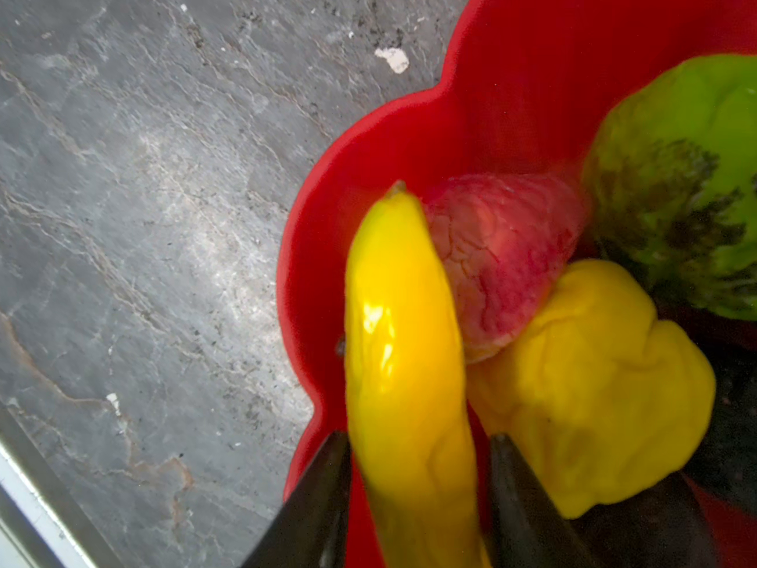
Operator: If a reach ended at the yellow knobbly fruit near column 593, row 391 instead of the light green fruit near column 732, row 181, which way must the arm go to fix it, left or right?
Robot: Right
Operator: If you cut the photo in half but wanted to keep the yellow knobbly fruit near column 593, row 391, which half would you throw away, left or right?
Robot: Left
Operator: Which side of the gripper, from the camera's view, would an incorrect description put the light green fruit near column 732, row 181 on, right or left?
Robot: Left
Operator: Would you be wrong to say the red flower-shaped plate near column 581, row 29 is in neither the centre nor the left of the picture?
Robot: No
